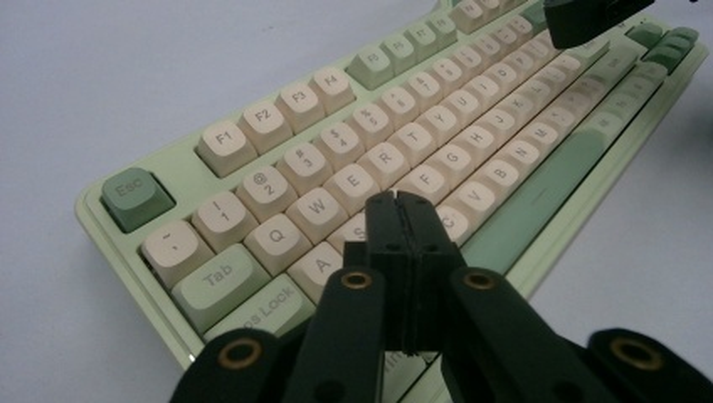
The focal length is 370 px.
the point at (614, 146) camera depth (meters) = 0.18
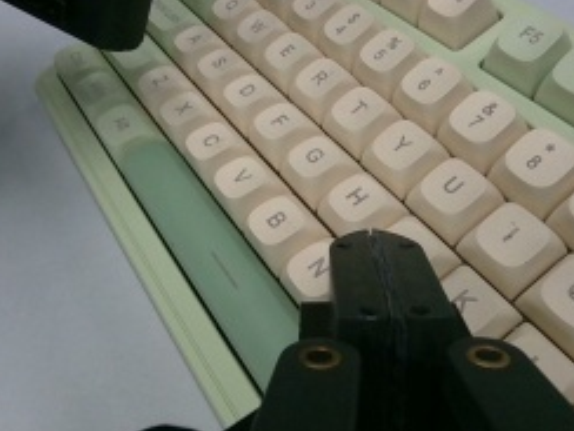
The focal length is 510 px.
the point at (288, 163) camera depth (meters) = 0.14
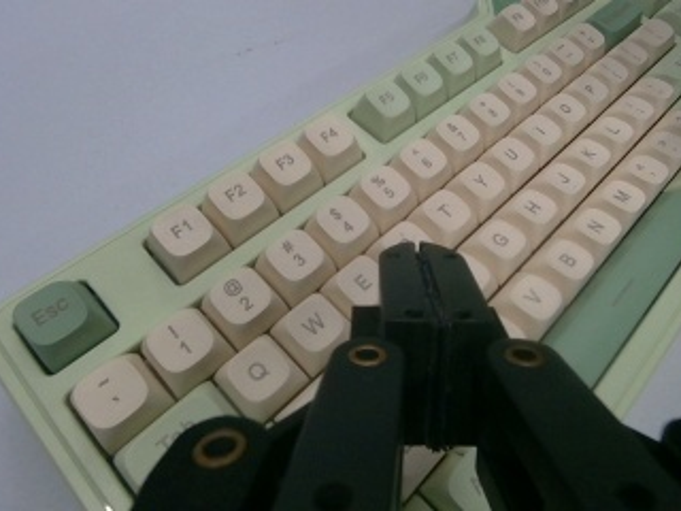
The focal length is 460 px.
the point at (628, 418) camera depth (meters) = 0.14
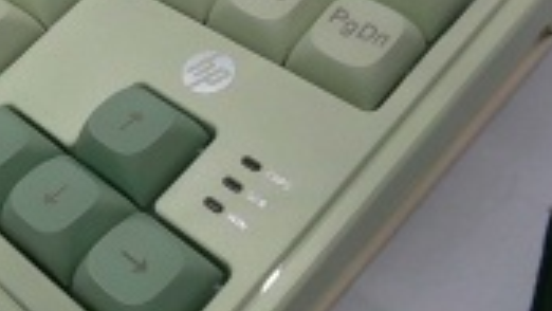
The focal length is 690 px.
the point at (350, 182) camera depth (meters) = 0.12
